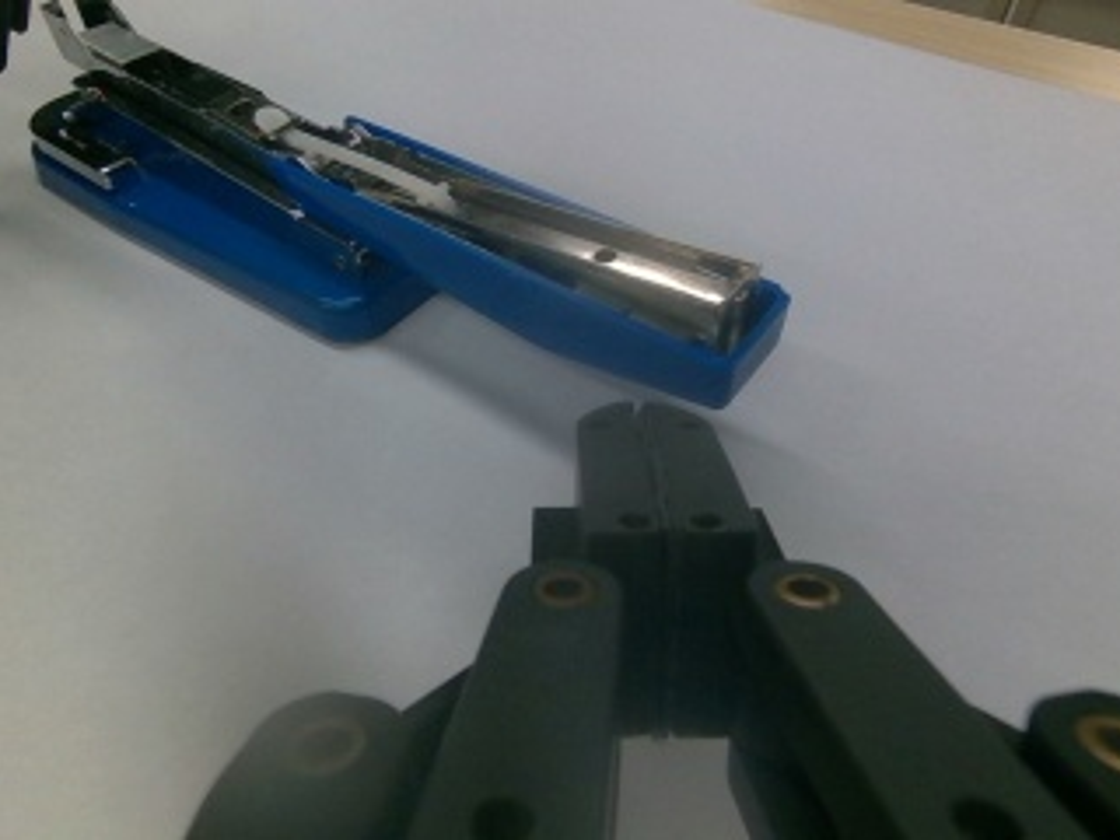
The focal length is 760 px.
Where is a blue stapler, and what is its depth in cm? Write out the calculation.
Pixel: (341, 222)
Endpoints: (341, 341), (420, 146)
Span in pixels = √((420 − 341)² + (341 − 146)²) = 210 px
True span ≈ 4.6 cm
Distance = focal length × true span / span in pixels = 760 × 4.6 / 210 = 16.6 cm
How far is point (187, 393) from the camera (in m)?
0.163
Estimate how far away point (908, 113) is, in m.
0.243
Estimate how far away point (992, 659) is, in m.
0.124
